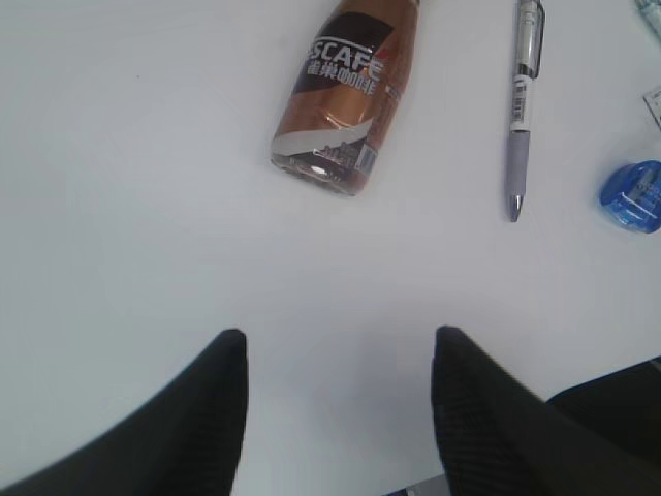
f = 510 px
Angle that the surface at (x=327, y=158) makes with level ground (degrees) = 14
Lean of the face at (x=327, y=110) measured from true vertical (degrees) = 79
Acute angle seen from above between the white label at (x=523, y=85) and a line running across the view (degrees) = 86
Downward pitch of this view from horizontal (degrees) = 87
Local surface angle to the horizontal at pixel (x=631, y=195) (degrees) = 15
